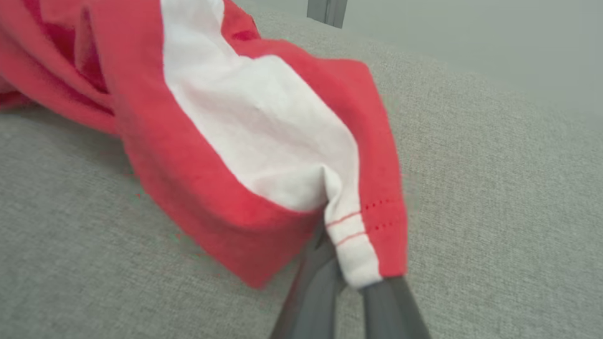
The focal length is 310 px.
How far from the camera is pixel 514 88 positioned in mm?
282

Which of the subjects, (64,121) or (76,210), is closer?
(76,210)

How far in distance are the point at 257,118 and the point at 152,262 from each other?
82mm

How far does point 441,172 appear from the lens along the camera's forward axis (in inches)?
7.28

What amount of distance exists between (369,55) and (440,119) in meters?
0.099

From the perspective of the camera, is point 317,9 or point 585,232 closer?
point 585,232

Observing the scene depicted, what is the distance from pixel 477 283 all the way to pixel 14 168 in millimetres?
234

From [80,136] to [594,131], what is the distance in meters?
0.396

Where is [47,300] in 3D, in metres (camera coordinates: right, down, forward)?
(-0.098, 0.051, 0.126)

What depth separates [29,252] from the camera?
13.7 centimetres

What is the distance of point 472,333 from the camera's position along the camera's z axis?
125 millimetres

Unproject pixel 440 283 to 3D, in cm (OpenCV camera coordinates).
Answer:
(6.6, 5.4, 13.8)

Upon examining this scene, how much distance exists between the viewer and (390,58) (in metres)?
0.285

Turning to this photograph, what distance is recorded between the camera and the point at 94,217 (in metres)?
0.148

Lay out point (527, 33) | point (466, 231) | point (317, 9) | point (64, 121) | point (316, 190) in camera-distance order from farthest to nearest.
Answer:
1. point (317, 9)
2. point (527, 33)
3. point (64, 121)
4. point (466, 231)
5. point (316, 190)

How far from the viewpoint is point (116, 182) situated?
0.160 metres

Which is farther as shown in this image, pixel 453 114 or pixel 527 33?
pixel 527 33

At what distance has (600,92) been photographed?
509 mm

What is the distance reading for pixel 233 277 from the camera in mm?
134

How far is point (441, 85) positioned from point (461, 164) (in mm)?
103

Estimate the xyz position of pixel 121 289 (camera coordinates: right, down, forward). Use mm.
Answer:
(-72, 48, 130)

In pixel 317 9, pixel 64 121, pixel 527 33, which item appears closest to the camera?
pixel 64 121

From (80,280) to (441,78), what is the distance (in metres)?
0.289
